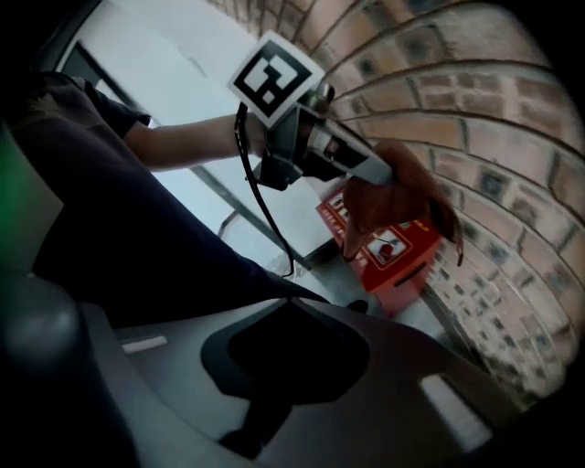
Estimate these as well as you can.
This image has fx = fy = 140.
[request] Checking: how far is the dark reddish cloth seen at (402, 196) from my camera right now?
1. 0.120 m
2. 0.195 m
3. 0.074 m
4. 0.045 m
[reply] 1
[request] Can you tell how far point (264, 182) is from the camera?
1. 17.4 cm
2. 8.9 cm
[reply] 1
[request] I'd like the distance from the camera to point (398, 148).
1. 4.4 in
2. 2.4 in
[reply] 1
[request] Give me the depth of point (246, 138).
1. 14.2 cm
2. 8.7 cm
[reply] 1
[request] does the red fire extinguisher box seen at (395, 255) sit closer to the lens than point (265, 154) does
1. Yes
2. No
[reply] 2
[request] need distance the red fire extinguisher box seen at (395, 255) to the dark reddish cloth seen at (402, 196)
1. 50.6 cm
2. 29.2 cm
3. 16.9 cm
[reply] 3
